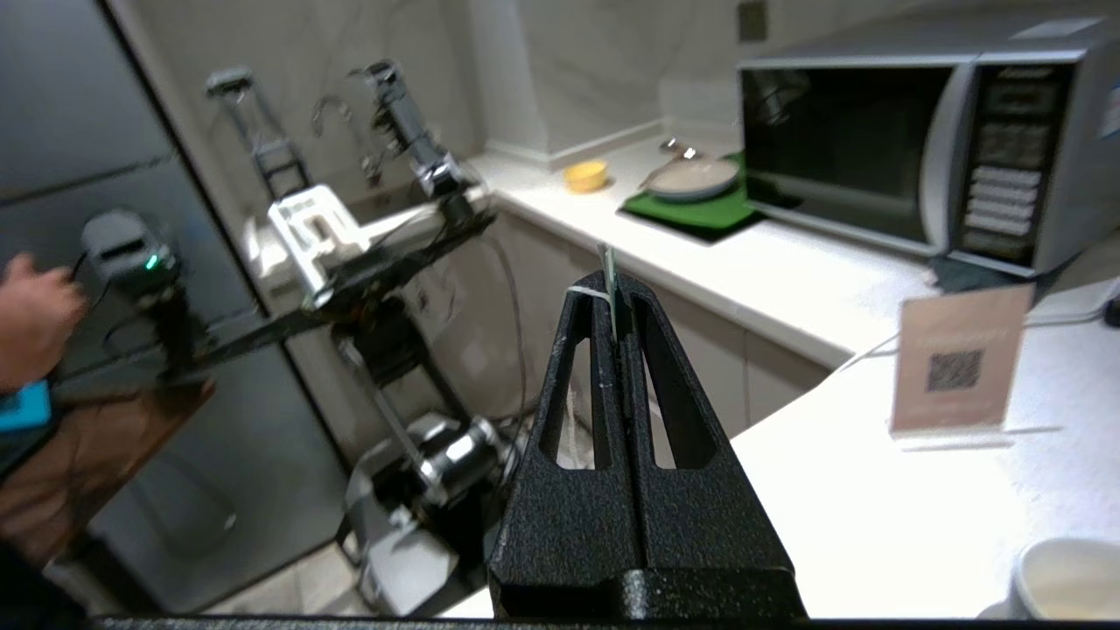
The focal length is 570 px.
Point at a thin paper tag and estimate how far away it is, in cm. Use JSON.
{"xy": [962, 329], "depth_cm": 48.7}
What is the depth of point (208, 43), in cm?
152.3
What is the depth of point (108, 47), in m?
1.050
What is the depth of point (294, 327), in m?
1.181
